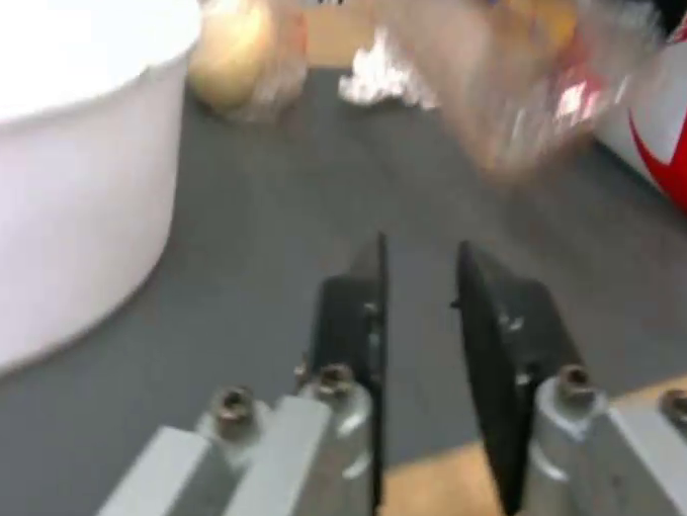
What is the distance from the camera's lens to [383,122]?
0.444 metres

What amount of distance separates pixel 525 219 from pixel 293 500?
0.333m

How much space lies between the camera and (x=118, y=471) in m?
0.186

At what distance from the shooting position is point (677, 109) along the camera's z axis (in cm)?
35.7

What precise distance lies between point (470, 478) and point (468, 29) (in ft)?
0.586

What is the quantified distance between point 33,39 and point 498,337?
328mm

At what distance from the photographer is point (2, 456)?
18.7cm

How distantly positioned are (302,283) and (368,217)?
0.075 m

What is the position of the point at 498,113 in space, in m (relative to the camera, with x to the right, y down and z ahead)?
(0.079, -0.055, 0.246)

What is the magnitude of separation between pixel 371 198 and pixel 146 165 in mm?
170

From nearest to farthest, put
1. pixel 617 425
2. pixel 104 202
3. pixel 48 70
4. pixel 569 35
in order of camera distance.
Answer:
pixel 617 425
pixel 104 202
pixel 569 35
pixel 48 70

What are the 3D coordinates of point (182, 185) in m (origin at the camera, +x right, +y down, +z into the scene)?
(-0.105, -0.036, 0.333)

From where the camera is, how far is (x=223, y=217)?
31.3cm

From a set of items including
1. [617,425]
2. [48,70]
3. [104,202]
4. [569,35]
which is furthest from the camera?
[48,70]

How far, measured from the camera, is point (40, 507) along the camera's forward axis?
0.175 meters

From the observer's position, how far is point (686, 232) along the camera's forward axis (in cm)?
37.0

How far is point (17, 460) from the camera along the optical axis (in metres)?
0.186

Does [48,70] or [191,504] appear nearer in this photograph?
[191,504]

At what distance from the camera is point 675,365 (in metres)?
0.261

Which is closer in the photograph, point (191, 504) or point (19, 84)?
point (191, 504)

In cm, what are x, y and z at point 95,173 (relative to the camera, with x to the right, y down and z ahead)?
(-9.1, -2.3, 18.8)

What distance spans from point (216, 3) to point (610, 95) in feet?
0.956

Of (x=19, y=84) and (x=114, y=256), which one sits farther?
(x=19, y=84)
